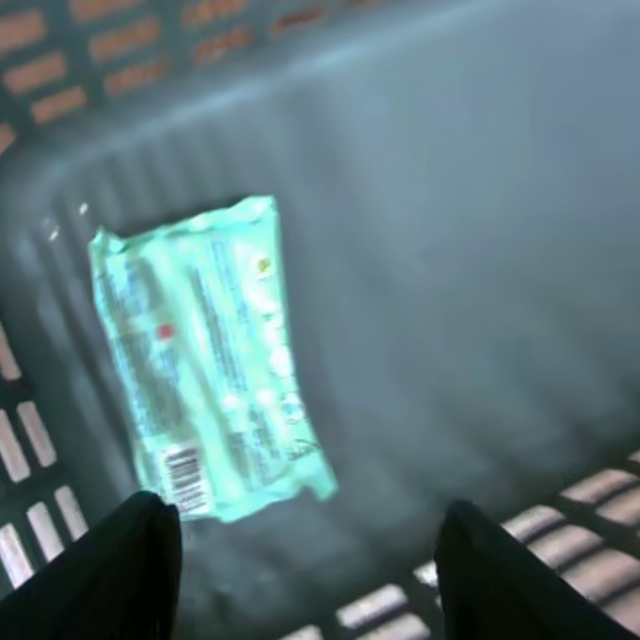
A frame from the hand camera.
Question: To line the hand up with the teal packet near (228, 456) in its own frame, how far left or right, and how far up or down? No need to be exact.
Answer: 3 centimeters left; 8 centimeters down

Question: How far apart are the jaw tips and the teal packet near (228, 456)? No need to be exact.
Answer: approx 14 centimeters

